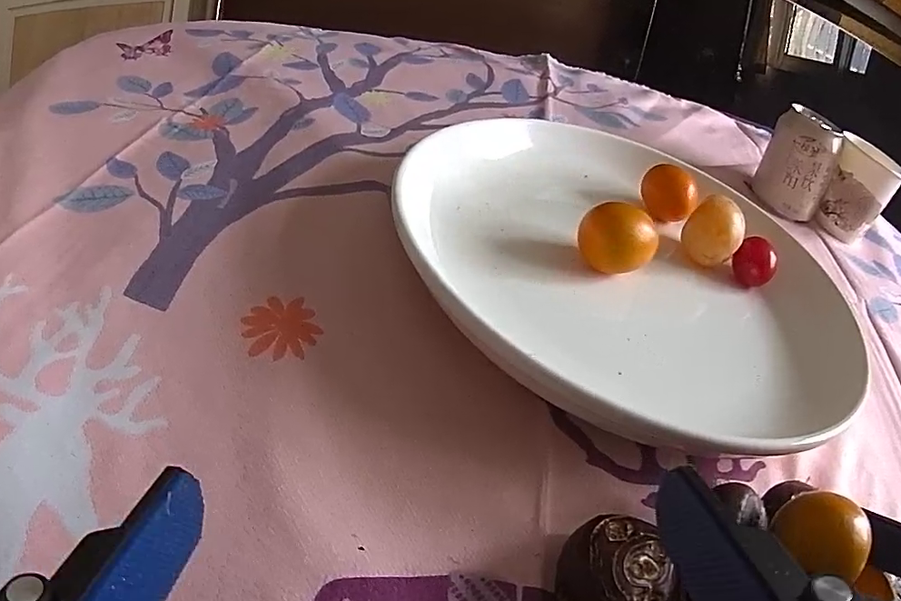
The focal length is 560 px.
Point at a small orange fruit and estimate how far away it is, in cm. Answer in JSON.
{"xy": [614, 235], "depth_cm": 25.4}
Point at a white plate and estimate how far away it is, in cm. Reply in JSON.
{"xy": [664, 354], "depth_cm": 23.4}
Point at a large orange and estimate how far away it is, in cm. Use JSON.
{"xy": [821, 525], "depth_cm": 12.7}
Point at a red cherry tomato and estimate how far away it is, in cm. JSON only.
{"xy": [755, 259], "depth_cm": 27.9}
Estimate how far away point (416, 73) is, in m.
0.456
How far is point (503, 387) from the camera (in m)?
0.211
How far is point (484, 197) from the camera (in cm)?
30.0
